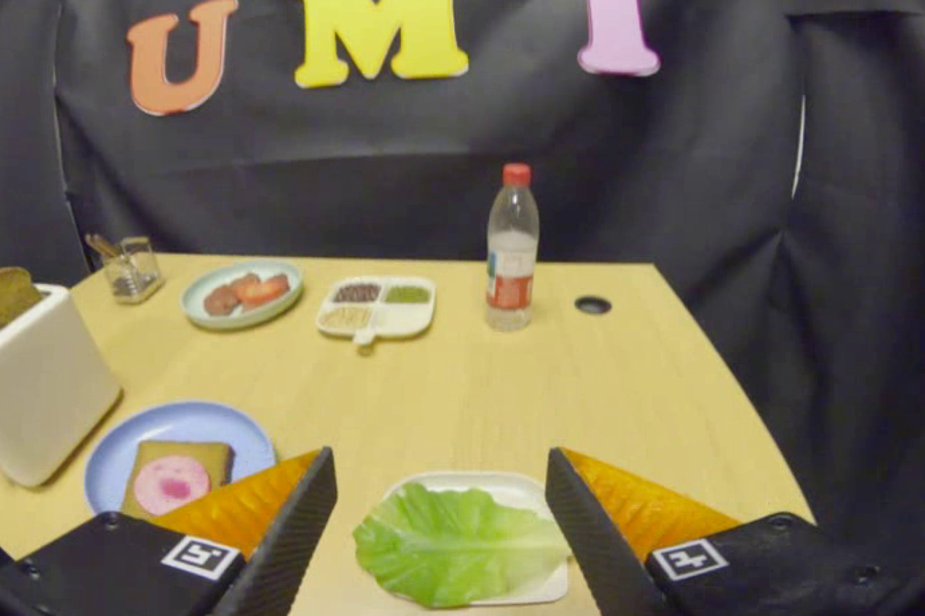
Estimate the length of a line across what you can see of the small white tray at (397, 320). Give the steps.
Physical span ~ 16.2 cm
Edge pixels: (318, 311), (433, 311)
Apparent span = 433 - 318 = 115 px
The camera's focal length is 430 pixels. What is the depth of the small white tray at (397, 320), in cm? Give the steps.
Depth = focal length * physical span / apparent span = 430 * 16.2 / 115 = 60.6 cm
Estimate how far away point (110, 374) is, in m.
0.364
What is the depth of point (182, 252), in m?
0.897
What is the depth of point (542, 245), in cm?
88.2
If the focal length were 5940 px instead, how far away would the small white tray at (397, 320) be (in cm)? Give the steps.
Depth = focal length * physical span / apparent span = 5940 * 16.2 / 115 = 836.8 cm
